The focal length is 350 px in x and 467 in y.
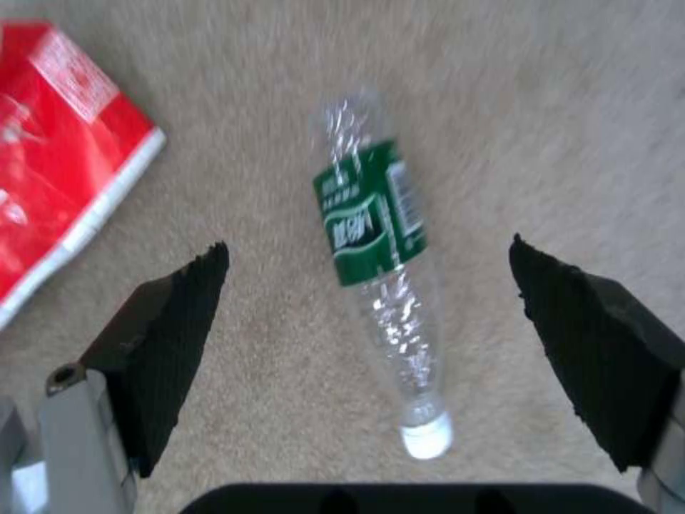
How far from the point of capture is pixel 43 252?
21.7cm

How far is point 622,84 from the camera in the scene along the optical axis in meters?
0.293

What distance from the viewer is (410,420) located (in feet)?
0.760

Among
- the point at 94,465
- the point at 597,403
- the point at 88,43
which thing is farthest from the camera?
the point at 88,43

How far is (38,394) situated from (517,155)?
14.52 inches

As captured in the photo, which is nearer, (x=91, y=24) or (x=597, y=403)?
(x=597, y=403)

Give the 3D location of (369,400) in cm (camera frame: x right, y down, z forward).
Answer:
(1.9, 7.9, 25.7)

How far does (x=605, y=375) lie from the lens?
0.085m

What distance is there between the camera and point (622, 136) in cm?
29.2

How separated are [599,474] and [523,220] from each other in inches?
6.55

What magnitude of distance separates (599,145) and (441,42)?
5.85 inches

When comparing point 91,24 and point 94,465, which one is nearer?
point 94,465

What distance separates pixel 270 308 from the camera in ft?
0.819

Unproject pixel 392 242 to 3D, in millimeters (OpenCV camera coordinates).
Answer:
(29, -7, 206)

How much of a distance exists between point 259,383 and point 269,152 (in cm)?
12.4

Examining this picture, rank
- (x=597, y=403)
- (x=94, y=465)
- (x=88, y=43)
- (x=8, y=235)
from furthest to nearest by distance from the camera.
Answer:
(x=88, y=43) → (x=8, y=235) → (x=597, y=403) → (x=94, y=465)

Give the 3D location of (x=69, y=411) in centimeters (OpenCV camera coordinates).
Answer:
(-5.1, 2.1, 6.4)

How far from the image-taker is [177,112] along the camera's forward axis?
0.802 ft

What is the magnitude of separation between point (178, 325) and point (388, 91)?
0.720 feet

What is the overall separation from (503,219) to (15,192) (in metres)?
0.333

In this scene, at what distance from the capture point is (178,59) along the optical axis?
24.6 cm

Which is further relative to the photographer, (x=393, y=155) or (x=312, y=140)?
(x=312, y=140)

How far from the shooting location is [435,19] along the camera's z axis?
272 mm
